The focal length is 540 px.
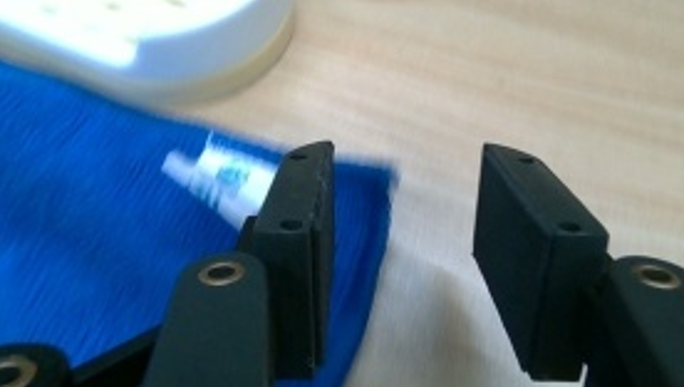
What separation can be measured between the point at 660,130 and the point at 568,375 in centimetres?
9.3

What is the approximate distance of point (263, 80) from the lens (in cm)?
15.5

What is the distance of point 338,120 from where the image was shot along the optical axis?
14.7 centimetres

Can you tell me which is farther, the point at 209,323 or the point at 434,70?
the point at 434,70

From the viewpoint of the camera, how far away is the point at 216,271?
0.244ft

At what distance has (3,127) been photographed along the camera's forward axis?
144mm

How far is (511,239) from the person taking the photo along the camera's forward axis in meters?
0.087

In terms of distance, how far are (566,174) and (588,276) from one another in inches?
2.67

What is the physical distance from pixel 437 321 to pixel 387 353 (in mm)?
13

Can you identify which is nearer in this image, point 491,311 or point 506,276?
point 506,276

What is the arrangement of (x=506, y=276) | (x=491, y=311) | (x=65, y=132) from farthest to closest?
(x=65, y=132) → (x=491, y=311) → (x=506, y=276)

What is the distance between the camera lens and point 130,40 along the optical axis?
0.460ft

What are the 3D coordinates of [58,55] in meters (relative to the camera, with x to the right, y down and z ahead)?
(-0.076, -0.037, 0.145)

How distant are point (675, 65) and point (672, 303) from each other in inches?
4.67

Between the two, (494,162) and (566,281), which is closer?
(566,281)

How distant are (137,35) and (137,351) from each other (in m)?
0.088

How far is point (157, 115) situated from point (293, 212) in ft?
0.267

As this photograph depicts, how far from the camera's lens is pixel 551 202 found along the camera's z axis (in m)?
0.082

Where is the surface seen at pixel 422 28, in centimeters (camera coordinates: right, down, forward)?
(2.5, -5.1, 16.4)

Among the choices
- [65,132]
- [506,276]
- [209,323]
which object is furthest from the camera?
[65,132]

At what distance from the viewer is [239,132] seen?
0.146 m

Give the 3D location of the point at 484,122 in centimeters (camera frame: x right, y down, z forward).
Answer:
(3.9, -1.9, 14.6)

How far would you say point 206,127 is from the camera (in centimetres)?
14.4
